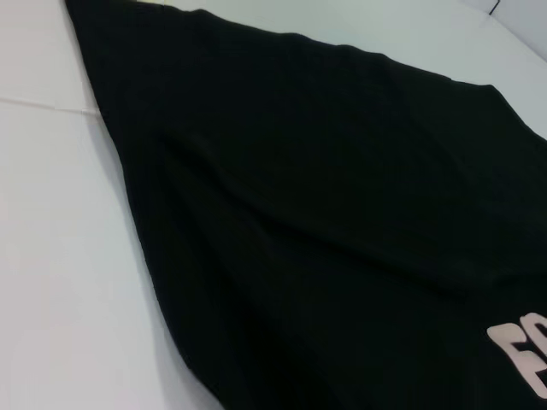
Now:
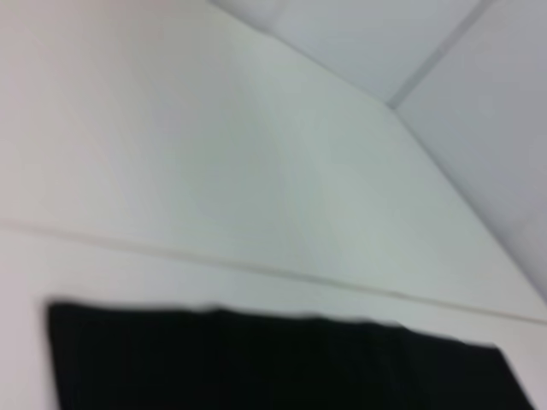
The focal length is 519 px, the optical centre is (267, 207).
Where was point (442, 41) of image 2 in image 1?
out of view
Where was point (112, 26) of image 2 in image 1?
out of view
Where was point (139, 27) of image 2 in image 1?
out of view
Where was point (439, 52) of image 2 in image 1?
out of view
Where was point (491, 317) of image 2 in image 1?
out of view
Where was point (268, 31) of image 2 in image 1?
out of view
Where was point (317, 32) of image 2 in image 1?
out of view
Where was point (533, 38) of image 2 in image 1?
out of view
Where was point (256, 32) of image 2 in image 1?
out of view
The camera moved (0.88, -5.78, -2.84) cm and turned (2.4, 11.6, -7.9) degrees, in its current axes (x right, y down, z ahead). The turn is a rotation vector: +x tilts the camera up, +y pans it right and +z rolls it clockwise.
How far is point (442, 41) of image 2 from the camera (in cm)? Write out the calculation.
Same point in image 1: out of view, so can't triangulate
Depth: about 108.6 cm
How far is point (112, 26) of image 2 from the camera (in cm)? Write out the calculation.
Same point in image 1: out of view, so can't triangulate
Depth: about 55.4 cm
